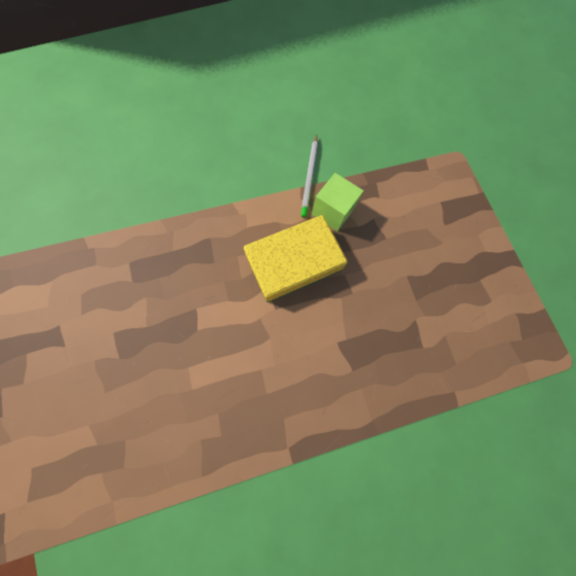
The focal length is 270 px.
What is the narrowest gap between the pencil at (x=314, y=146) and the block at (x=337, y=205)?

Around 5 millimetres.

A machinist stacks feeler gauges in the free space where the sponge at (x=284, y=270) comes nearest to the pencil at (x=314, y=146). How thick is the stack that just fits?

Around 16 millimetres.

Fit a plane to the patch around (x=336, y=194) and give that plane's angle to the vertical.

Around 90°.

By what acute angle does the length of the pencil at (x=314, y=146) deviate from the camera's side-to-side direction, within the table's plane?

Around 81°.

